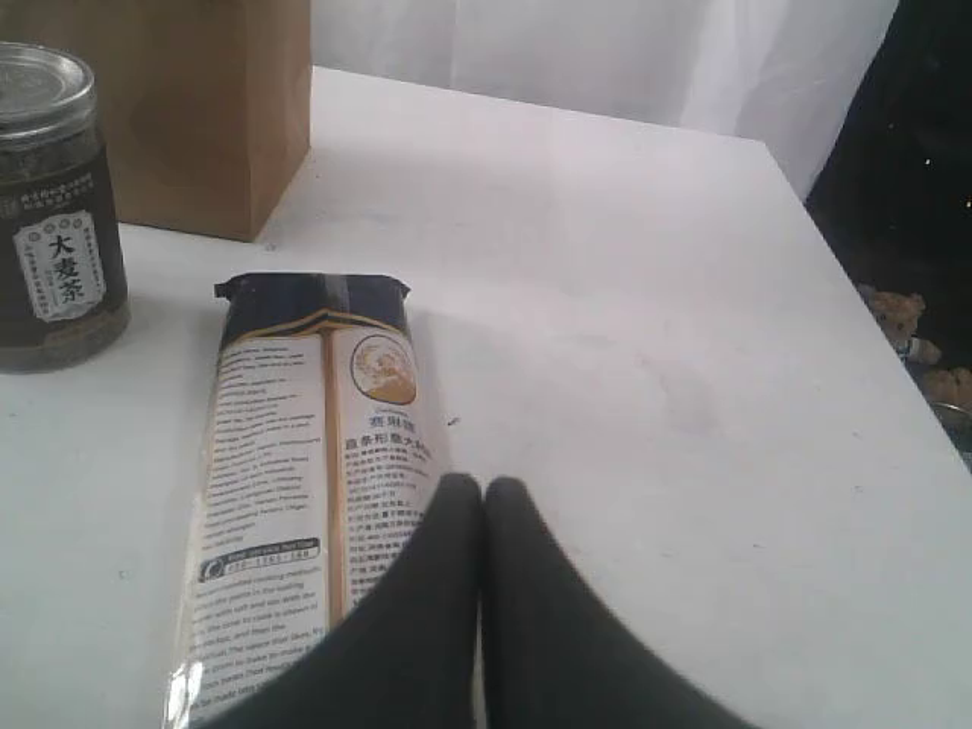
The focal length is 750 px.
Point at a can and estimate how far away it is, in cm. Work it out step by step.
Position in the image: (59, 205)
Edge pixels: (64, 53), (64, 366)
Apparent size = 366 - 53 = 313 px
True size ≈ 13.5 cm
Distance from the camera = focal length × true size / apparent size = 750 × 13.5 / 313 = 32.3 cm
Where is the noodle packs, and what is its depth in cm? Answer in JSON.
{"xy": [312, 457], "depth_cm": 29.0}
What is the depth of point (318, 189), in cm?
51.4
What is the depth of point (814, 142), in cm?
79.2
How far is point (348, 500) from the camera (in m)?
0.275
